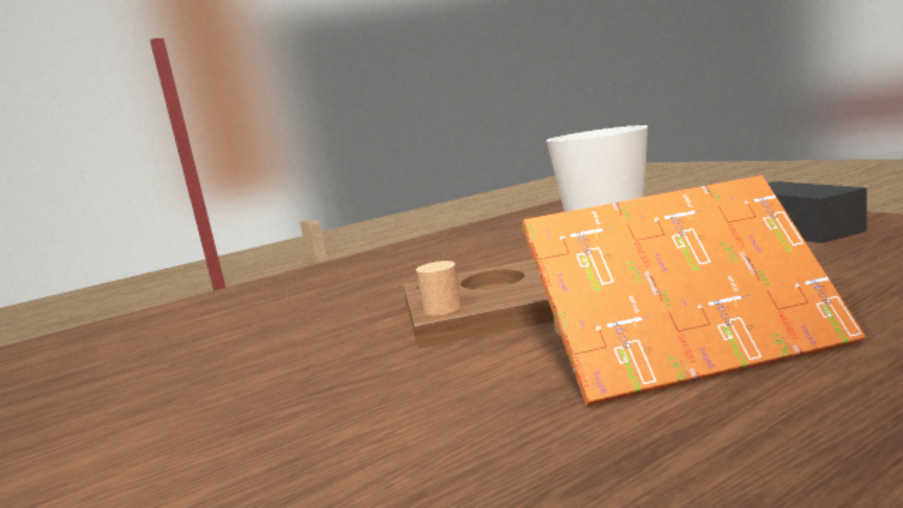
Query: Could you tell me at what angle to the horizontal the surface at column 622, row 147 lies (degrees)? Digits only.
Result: 83
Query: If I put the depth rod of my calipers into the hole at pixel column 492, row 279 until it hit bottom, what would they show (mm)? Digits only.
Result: 11
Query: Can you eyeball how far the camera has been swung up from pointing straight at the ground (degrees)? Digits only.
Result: 77
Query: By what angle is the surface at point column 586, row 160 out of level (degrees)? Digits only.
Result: 83
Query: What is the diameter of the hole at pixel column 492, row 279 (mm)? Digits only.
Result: 49
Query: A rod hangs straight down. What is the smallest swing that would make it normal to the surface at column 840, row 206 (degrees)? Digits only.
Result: 90
